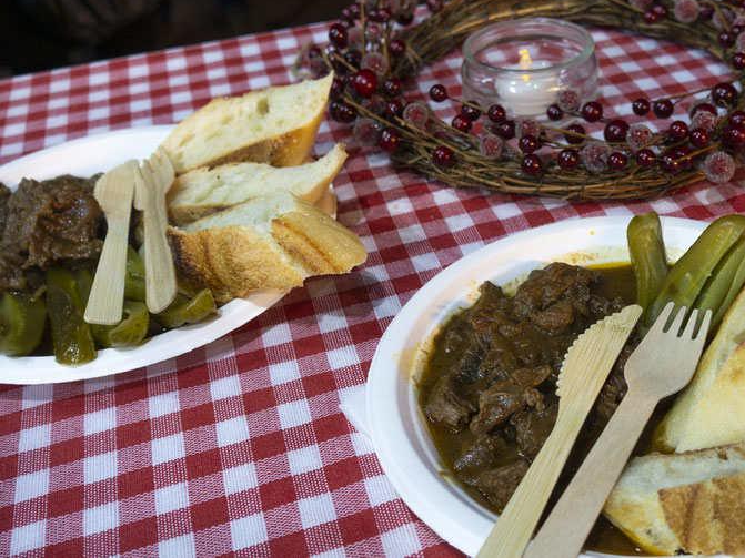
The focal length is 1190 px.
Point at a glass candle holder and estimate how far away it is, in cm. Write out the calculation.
Pixel: (529, 64)
Endpoints: (461, 69), (596, 59)
Size in the image = sqrt((596 - 461)**2 + (69 - 59)**2) = 135 px
True size ~ 7.8 cm
Depth = focal length * true size / size in the image = 1190 * 7.8 / 135 = 68.8 cm
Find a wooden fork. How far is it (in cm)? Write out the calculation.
Pixel: (113, 245)
Endpoints: (103, 323), (121, 164)
Size in the image = sqrt((121 - 103)**2 + (323 - 164)**2) = 160 px
True size ~ 7.3 cm
Depth = focal length * true size / size in the image = 1190 * 7.3 / 160 = 54.3 cm
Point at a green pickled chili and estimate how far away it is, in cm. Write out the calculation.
Pixel: (696, 265)
Endpoints: (643, 331), (740, 215)
Size in the image = sqrt((740 - 643)**2 + (331 - 215)**2) = 151 px
True size ~ 6.5 cm
Depth = focal length * true size / size in the image = 1190 * 6.5 / 151 = 51.2 cm
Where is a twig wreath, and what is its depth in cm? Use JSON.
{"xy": [572, 123], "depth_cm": 68.1}
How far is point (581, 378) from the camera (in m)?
0.459
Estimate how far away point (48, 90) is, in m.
0.778
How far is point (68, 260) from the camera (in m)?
0.548
